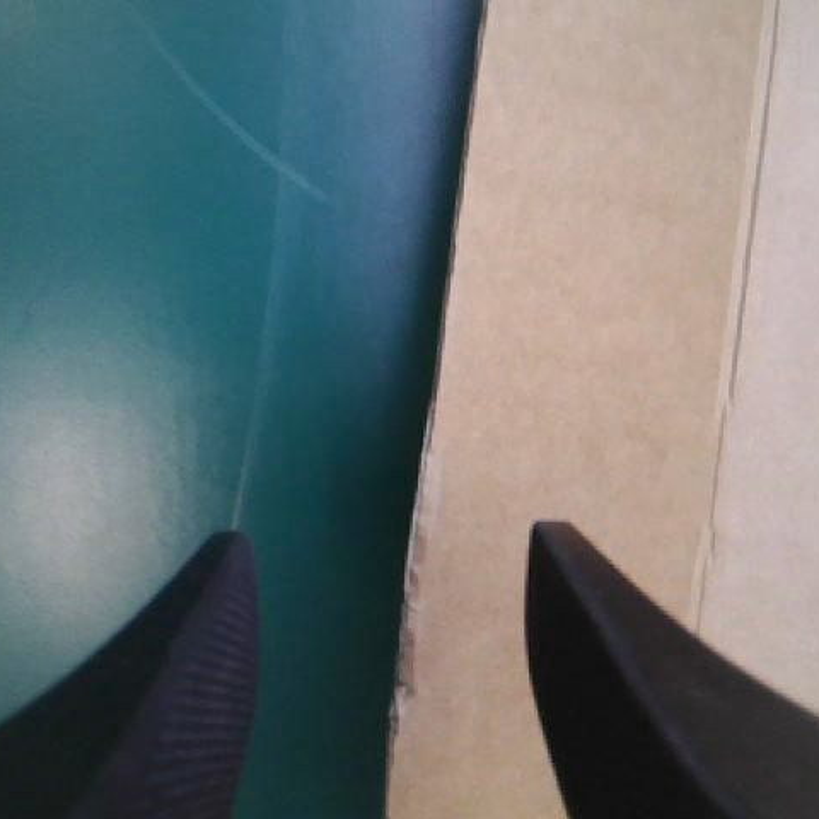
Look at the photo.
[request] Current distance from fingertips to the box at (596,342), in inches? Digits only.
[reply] 4.7
